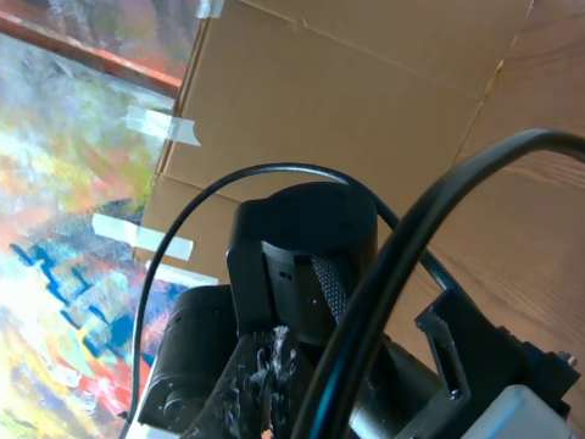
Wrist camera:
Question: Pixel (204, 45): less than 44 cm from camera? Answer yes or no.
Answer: no

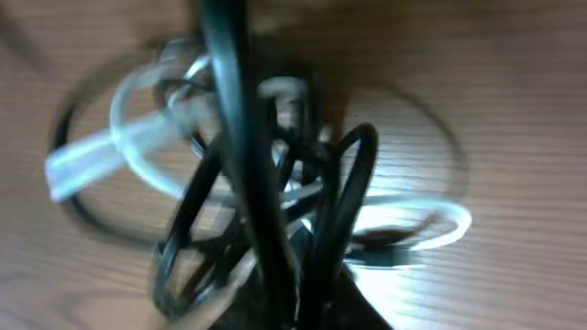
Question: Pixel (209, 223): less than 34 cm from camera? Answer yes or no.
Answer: yes

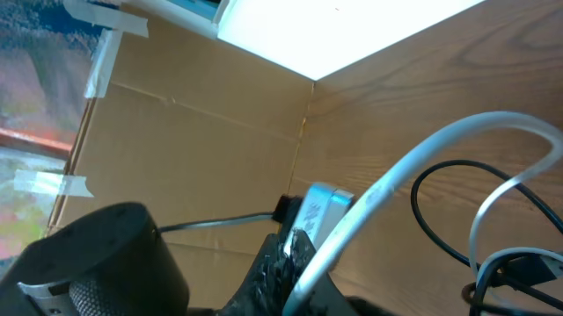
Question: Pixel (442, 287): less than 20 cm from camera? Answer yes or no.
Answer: no

